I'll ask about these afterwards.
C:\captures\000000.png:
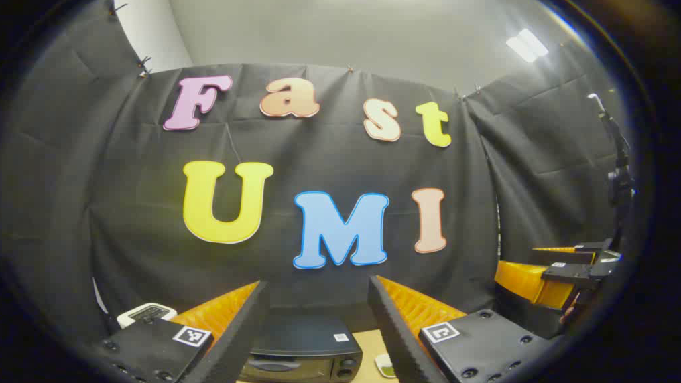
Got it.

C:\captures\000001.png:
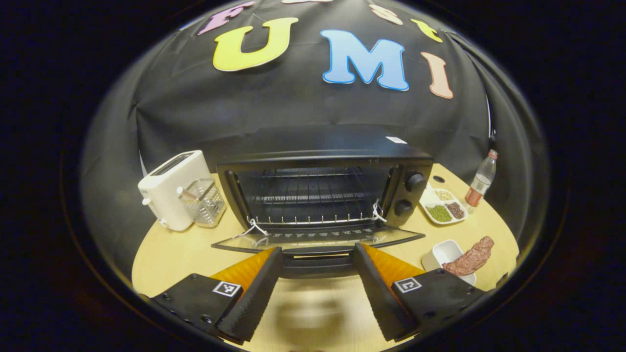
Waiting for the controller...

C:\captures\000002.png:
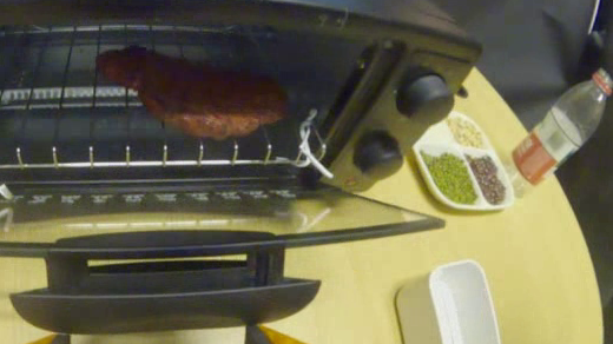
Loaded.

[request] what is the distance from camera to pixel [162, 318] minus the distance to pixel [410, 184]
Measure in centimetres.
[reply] -28.4
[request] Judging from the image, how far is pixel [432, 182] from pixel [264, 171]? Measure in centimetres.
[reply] 19.1
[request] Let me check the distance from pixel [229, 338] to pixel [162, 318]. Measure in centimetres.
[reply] 14.0
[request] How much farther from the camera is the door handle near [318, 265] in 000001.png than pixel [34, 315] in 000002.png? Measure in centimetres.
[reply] 4.7
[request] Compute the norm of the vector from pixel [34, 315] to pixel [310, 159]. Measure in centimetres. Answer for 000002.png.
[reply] 22.1
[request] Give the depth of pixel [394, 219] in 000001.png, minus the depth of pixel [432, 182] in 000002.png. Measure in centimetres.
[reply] -10.4
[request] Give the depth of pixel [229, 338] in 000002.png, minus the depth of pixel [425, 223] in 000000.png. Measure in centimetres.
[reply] -63.6
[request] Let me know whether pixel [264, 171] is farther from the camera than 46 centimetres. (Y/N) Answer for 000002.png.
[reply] N
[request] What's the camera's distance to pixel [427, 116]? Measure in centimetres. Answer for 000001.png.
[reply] 49.0
